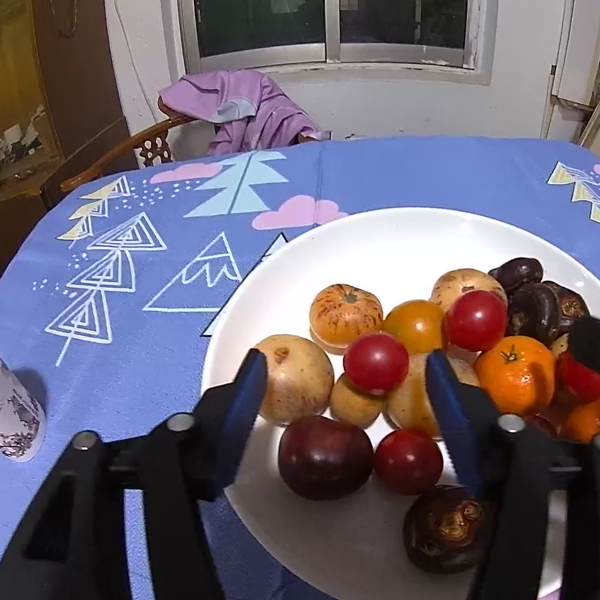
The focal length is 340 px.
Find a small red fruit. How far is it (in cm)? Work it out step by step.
Location: (376, 361)
Opposite edges: (351, 382), (402, 344)
Apparent size = √((402 - 351)² + (382 - 344)²) = 64 px
True size ≈ 2.6 cm
Distance from the camera = focal length × true size / apparent size = 340 × 2.6 / 64 = 13.8 cm
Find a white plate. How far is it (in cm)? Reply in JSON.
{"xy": [345, 547], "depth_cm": 10.9}
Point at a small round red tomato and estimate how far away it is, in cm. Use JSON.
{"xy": [407, 456], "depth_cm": 11.9}
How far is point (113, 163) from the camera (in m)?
0.83
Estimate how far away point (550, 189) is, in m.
0.35
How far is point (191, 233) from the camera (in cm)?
29.2
